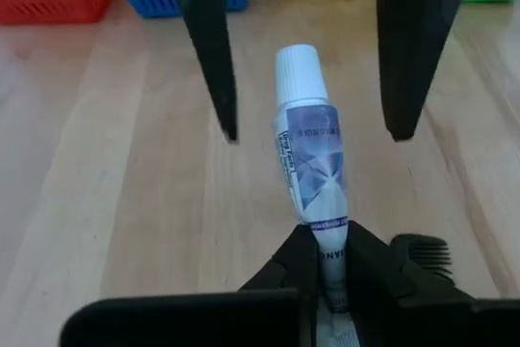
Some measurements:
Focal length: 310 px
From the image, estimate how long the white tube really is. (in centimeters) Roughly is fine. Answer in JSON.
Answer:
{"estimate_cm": 8}
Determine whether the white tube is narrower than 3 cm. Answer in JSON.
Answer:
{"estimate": true}
